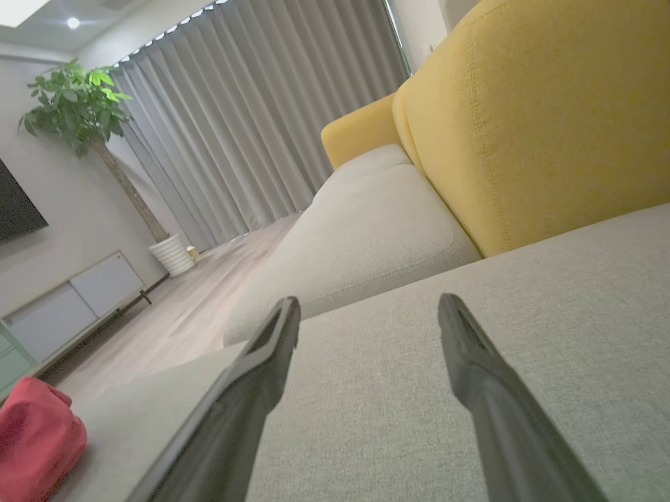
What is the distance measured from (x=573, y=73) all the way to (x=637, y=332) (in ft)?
1.213

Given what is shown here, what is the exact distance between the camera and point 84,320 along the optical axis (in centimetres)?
236.4

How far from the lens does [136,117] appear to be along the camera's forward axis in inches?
152.71

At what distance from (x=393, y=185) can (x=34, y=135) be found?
3.243 meters

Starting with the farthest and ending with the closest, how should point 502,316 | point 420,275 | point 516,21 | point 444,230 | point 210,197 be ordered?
point 210,197, point 444,230, point 420,275, point 516,21, point 502,316

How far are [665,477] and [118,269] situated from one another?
317.4 cm

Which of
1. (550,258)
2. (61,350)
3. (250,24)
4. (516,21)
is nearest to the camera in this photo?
(550,258)

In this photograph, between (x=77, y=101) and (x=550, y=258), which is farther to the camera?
(x=77, y=101)

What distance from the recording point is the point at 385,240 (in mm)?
713

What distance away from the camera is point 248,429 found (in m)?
0.072

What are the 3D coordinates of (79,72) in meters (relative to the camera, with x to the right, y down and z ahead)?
(-2.094, -1.465, 3.050)

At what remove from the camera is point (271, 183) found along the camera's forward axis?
155.63 inches

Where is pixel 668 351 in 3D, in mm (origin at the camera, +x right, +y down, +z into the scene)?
(223, 67, 202)

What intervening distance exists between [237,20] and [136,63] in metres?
1.129

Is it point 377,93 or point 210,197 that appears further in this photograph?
point 210,197

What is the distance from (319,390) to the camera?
322mm

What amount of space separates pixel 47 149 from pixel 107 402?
3.344 metres

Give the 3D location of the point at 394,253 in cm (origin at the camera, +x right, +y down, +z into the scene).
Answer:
(11.6, 0.5, 65.9)

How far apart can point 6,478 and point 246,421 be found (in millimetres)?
457

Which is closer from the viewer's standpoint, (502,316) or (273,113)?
(502,316)

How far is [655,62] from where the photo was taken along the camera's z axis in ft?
1.371

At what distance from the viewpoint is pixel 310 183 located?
3.912 metres

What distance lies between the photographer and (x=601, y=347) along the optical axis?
22.9 cm
